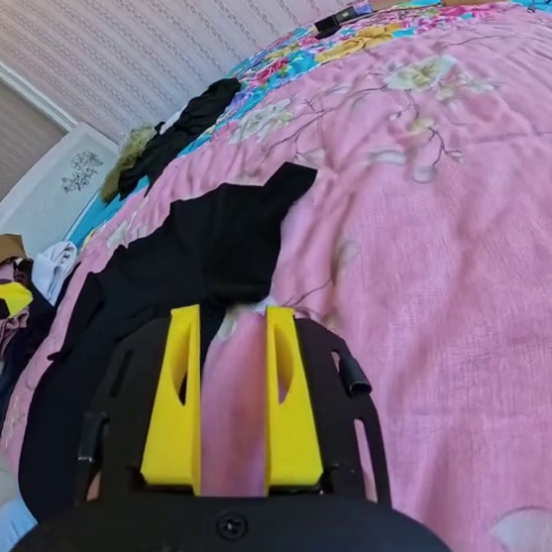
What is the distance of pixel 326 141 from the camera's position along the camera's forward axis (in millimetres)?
238

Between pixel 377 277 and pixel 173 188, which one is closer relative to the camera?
pixel 377 277

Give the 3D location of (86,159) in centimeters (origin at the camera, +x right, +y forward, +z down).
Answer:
(-105.1, 128.8, -70.9)

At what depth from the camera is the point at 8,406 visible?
44.0 cm

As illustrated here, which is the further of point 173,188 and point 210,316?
point 173,188

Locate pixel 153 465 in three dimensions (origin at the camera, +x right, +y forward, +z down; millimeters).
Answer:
(-28, 51, 44)

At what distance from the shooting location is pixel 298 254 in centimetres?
17.6

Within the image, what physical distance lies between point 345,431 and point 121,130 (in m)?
1.912

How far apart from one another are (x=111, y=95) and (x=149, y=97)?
23.8 cm

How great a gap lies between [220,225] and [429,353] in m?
0.199

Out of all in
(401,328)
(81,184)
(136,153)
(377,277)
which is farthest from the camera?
(81,184)

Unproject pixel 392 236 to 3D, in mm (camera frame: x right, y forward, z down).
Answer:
(60, 138, -21)

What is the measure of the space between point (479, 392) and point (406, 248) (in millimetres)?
73

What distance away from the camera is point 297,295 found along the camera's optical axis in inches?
6.06

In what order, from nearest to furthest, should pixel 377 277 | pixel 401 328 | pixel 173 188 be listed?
1. pixel 401 328
2. pixel 377 277
3. pixel 173 188

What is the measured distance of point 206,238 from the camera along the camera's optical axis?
24.9cm

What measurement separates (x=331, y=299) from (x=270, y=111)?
33.2 cm

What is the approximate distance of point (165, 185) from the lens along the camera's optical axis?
45.4 centimetres

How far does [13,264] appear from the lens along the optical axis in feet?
1.617

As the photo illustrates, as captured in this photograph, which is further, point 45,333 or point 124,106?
point 124,106

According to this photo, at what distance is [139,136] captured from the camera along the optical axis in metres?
0.980

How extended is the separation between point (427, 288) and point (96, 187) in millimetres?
1661

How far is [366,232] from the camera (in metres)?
0.148
